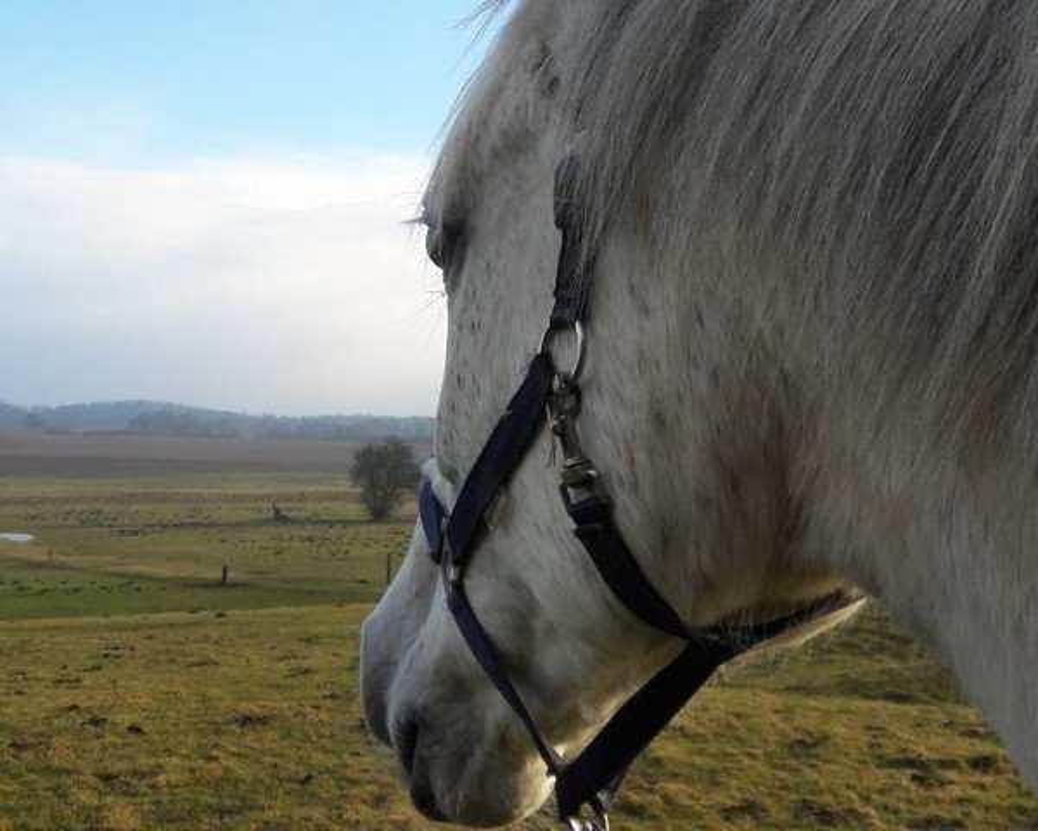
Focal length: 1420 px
Operator: Is the metal ring at <578, 348> more than 0.09 m in width? (Y/N)
Robot: N
